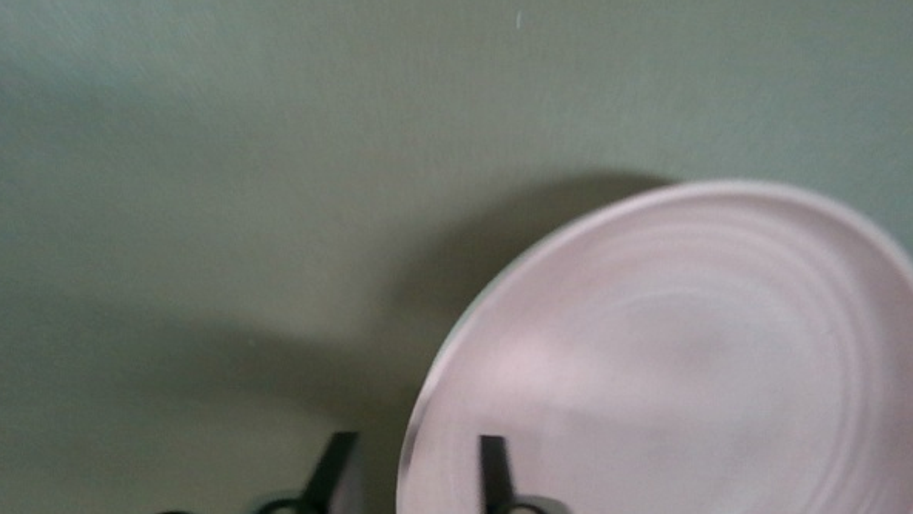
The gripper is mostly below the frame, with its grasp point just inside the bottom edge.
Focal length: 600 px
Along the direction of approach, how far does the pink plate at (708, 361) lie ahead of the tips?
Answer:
4.3 centimetres
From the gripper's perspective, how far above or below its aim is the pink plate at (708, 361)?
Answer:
up 2.5 centimetres
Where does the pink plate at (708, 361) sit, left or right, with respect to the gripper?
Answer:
right
